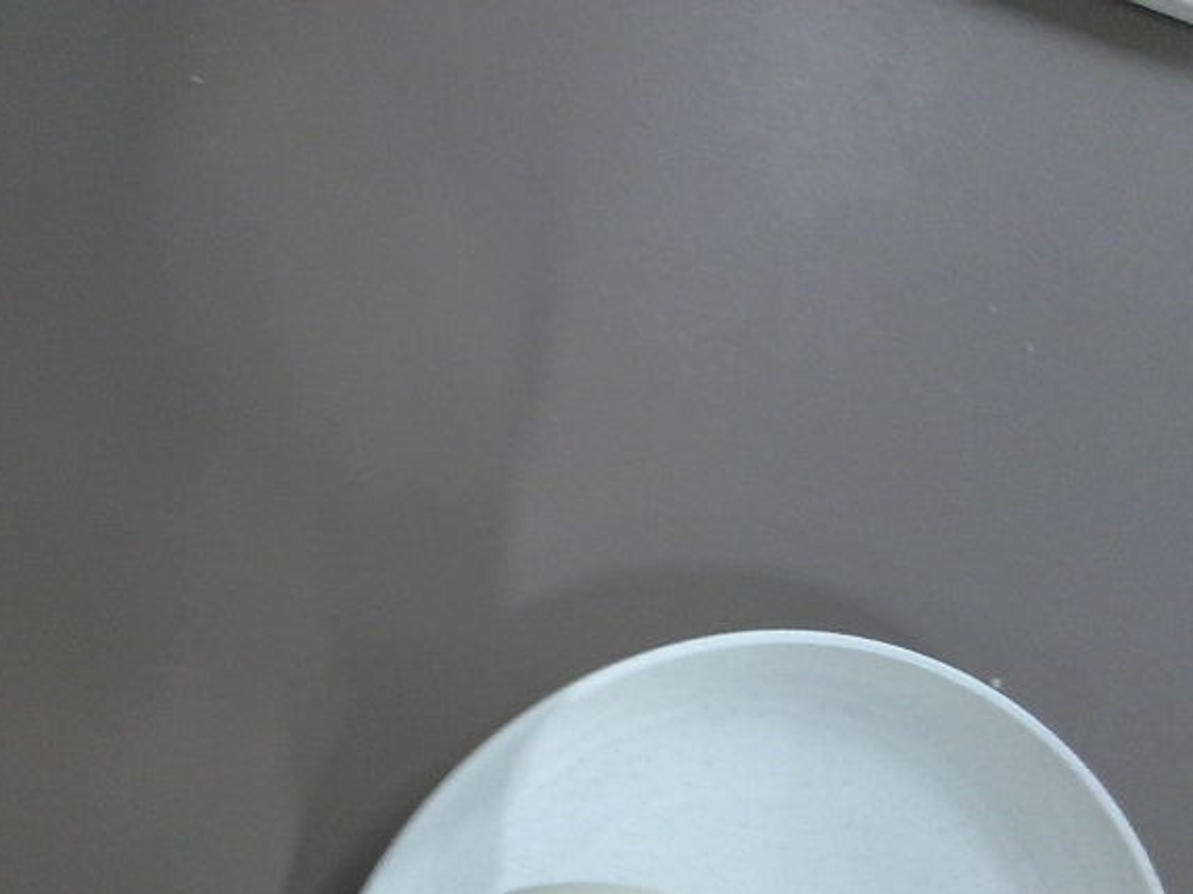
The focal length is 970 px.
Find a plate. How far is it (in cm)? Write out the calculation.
Location: (880, 834)
Edges: (414, 816), (1120, 816)
Size in the image = 1120 - 414 = 706 px
Physical size ≈ 16.8 cm
Distance from the camera = focal length · physical size / size in the image = 970 · 16.8 / 706 = 23.1 cm
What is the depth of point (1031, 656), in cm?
25.2
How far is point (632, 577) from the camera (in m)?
0.24
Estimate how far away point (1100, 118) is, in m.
0.27
